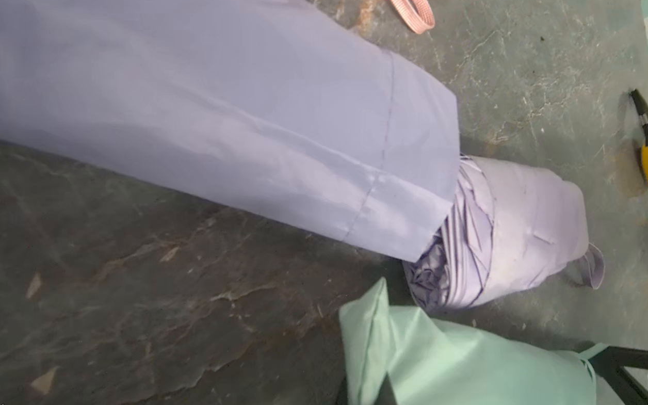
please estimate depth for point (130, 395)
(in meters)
0.11 meters or so.

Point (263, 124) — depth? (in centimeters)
It's about 11 centimeters away.

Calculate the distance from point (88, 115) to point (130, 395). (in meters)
Best guess: 0.08 meters.

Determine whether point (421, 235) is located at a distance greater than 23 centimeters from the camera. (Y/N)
N

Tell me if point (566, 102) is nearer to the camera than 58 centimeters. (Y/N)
Y

